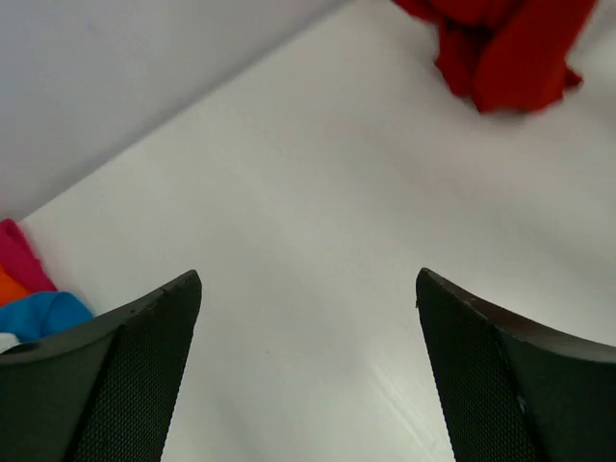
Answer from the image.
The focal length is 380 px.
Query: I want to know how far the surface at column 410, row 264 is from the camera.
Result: Roughly 19.0 inches.
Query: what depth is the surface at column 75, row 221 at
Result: Roughly 21.4 inches.
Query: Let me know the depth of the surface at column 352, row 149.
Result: Roughly 21.3 inches.
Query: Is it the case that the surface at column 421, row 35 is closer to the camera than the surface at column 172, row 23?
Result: Nope.
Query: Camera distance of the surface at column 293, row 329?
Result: Roughly 18.5 inches.
